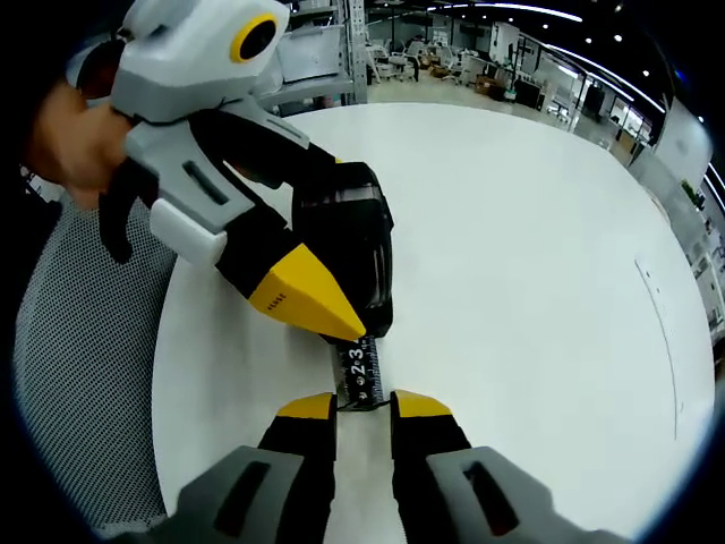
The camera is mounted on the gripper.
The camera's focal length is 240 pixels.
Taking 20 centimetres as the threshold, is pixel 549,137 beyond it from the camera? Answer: Yes.
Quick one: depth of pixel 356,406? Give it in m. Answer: 0.119
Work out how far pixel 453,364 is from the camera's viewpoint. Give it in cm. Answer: 13.7
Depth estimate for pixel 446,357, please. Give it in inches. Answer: 5.5
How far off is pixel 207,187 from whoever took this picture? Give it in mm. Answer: 72
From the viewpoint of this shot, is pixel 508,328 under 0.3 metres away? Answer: Yes.
